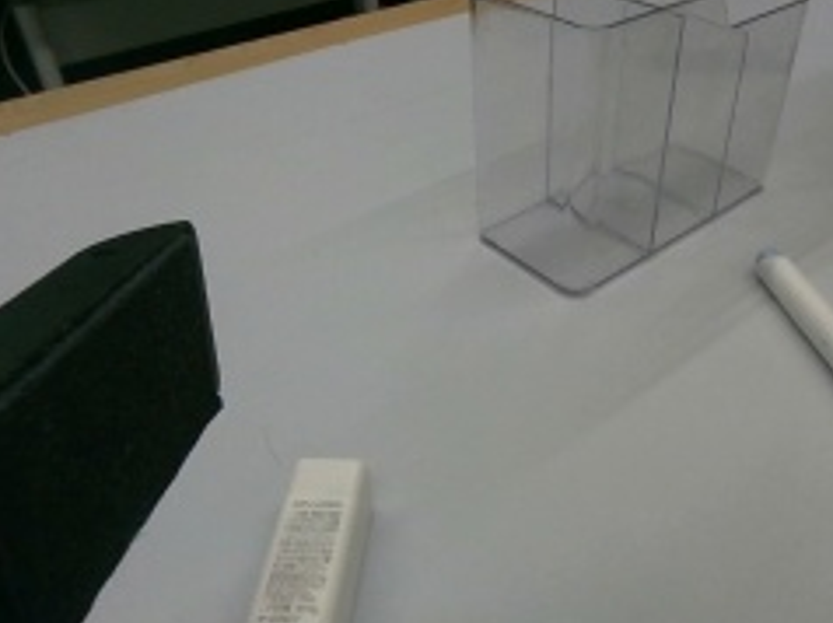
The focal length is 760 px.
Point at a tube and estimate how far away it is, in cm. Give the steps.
Location: (302, 579)
Endpoints: (263, 577), (355, 594)
Size in the image = sqrt((355 - 263)^2 + (594 - 577)^2) = 94 px
True size ≈ 2.2 cm
Distance from the camera = focal length * true size / size in the image = 760 * 2.2 / 94 = 17.8 cm
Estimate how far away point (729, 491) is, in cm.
21.6
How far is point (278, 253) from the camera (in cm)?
31.2
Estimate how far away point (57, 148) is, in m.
0.384
